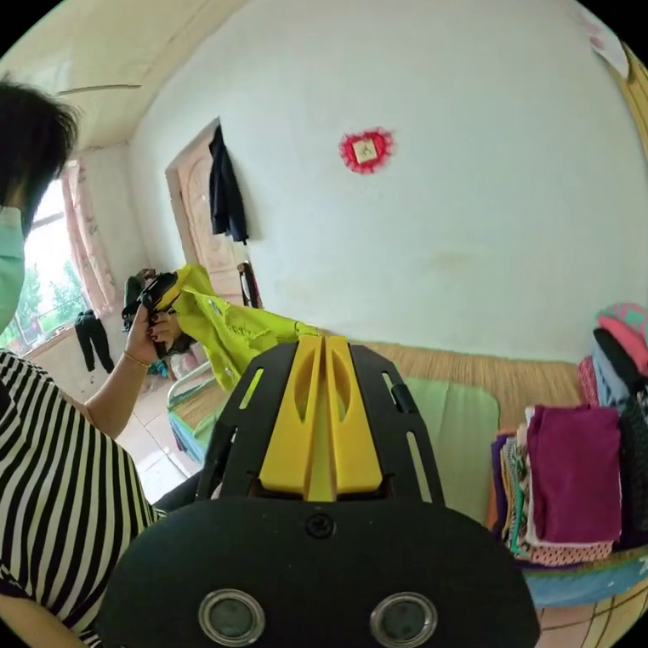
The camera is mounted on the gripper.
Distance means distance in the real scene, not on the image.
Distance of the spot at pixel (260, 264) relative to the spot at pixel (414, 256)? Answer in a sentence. The distance separating the spot at pixel (414, 256) and the spot at pixel (260, 264) is roughly 46.3 inches.
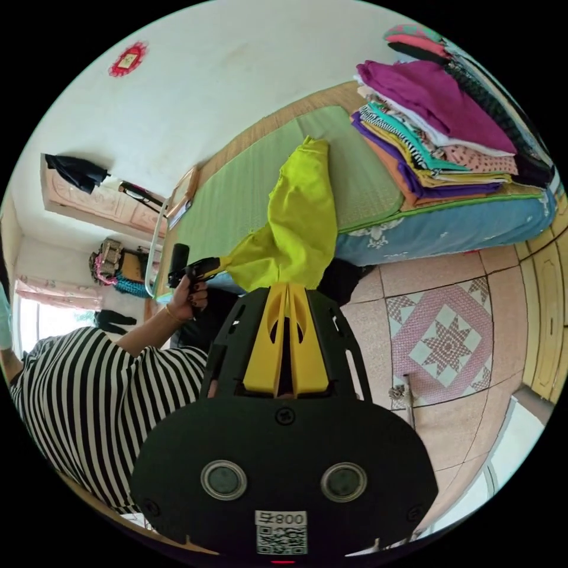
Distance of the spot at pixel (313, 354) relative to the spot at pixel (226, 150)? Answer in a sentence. The distance separating the spot at pixel (226, 150) and the spot at pixel (313, 354) is roughly 54.3 inches.
